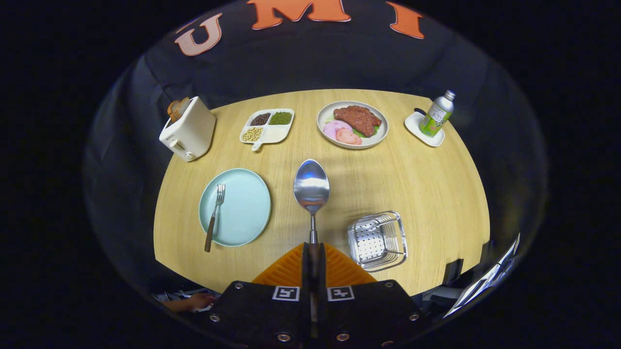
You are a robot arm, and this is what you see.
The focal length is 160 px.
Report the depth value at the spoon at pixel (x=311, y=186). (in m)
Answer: 0.170 metres.
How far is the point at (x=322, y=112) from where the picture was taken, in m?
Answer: 0.443 metres.
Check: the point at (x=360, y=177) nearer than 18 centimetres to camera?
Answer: No.
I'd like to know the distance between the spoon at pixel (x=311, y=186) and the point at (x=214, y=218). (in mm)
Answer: 293 millimetres.
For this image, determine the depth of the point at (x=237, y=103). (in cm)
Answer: 59.5 centimetres.
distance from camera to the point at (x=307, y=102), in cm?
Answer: 52.2 centimetres.
